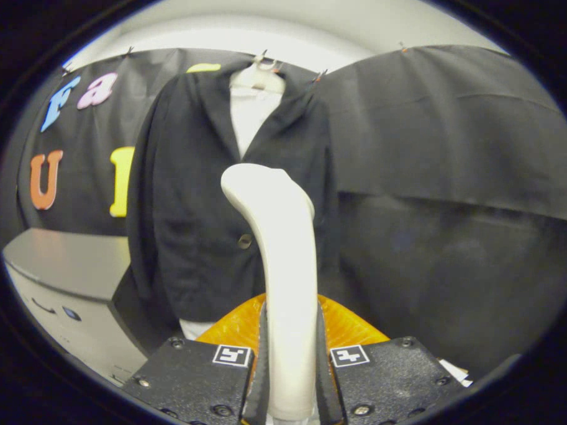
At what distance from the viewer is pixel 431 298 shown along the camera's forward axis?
0.408m

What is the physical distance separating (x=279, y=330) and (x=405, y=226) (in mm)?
554

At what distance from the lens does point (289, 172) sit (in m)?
0.382

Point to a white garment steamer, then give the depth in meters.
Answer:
[279, 238], 0.118 meters

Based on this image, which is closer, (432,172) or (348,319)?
(348,319)

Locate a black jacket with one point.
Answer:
(191, 194)

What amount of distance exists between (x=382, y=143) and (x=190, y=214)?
59.6cm

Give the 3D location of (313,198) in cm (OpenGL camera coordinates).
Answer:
(6.1, 3.2, -40.6)

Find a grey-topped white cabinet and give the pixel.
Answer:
(64,269)

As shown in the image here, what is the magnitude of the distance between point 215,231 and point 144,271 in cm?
18.9

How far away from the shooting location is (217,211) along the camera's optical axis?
0.326 metres

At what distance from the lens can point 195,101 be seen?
0.923 ft

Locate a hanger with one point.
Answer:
(259, 66)

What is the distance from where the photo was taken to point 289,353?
7.7 cm

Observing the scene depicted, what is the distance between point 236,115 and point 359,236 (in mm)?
572

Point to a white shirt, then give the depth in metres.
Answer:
[250,120], 0.344 metres

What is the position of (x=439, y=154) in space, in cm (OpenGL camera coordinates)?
(41.8, 18.7, -39.5)

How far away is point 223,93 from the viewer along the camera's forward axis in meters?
0.302

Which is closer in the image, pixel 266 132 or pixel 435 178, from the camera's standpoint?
pixel 266 132

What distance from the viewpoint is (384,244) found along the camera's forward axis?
1.876ft

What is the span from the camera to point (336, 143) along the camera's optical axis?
0.725 m

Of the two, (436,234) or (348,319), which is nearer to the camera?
(348,319)
